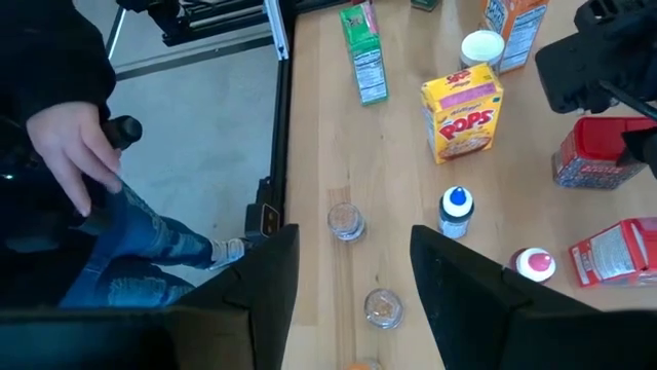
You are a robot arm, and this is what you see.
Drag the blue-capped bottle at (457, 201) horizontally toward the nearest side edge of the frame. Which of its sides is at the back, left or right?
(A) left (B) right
A
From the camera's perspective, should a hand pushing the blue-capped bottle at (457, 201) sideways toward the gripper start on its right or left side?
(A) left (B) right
B
